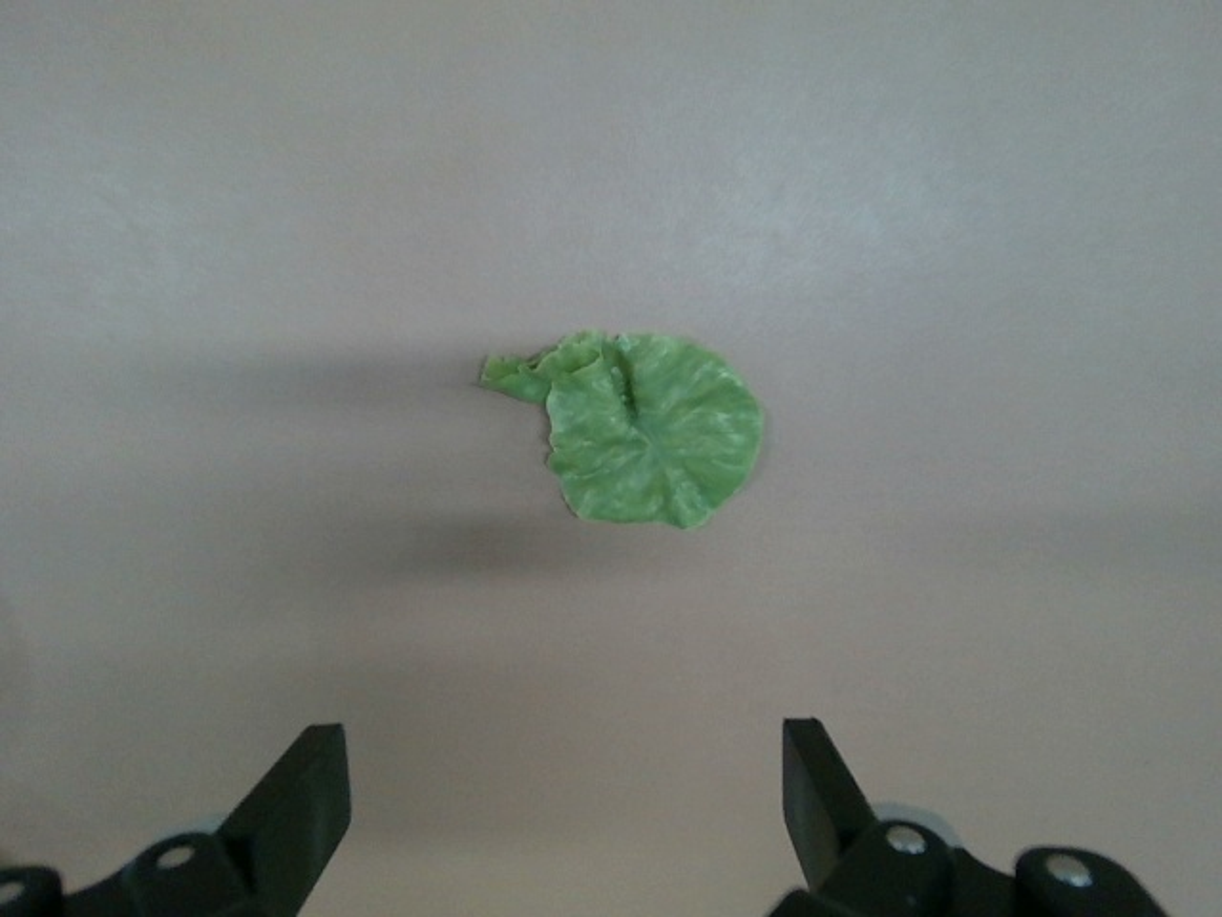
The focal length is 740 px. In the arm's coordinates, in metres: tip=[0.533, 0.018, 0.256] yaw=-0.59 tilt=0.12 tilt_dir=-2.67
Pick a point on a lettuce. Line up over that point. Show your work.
Lettuce: at (646, 426)
Where the gripper would land: (619, 467)
Gap right in the image ~ 0.015 m
Gap up in the image ~ 0.023 m
Image right, in the arm's axes = (cos(yaw), sin(yaw)) = (cos(-0.59), sin(-0.59)) = (0.831, -0.556)
Image up, in the arm's axes = (-sin(yaw), cos(yaw)) = (0.556, 0.831)
Move = gap right * image right + gap up * image up = 0.015 * (0.831, -0.556) + 0.023 * (0.556, 0.831) = (0.025, 0.011) m
Goal = tip + move = (0.533, 0.018) + (0.025, 0.011) = (0.558, 0.029) m
Distance to move = sqrt(0.025**2 + 0.011**2) = 0.027 m
Lined up before moving (within 0.02 m)? 0.027 >= 0.02, so no
